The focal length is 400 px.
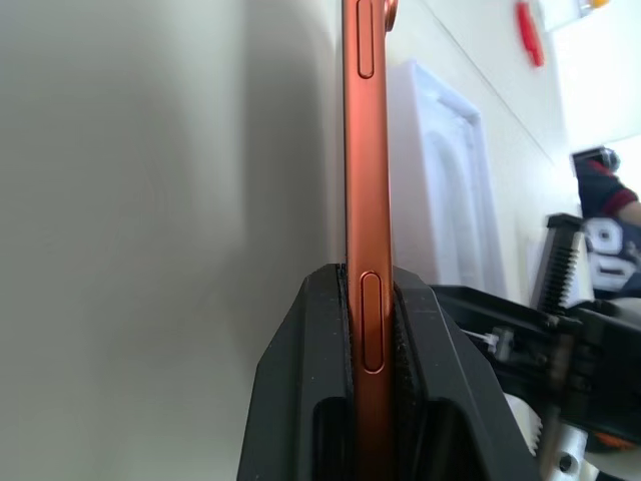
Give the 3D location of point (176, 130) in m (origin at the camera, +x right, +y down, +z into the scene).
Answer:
(-0.041, -0.032, 0.113)

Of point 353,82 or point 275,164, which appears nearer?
point 353,82

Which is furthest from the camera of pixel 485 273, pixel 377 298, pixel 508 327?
pixel 485 273

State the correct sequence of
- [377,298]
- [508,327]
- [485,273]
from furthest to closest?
[485,273]
[508,327]
[377,298]

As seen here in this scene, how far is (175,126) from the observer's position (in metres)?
0.112

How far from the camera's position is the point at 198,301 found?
4.28 inches

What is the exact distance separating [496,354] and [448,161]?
0.136 m

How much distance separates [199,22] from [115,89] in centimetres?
4.2

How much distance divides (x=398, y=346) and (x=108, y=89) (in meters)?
0.093

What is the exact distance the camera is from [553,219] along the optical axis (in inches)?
6.61

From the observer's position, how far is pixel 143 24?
110 millimetres

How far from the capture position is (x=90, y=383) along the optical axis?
8.8cm

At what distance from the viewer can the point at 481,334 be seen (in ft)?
0.460

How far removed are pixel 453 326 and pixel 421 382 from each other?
14 millimetres

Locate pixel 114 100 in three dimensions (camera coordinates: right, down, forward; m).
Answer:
(-0.052, -0.036, 0.099)

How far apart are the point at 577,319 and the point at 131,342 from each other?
0.462ft

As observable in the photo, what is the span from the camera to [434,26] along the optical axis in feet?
0.897

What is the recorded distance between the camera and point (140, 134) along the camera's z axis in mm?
104

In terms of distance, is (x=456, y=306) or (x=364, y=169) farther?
(x=456, y=306)

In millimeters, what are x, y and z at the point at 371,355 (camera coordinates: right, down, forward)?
(9, 20, 70)

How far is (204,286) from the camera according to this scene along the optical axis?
0.364 ft

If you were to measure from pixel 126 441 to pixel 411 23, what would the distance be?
260 mm

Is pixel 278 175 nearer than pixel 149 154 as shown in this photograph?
No
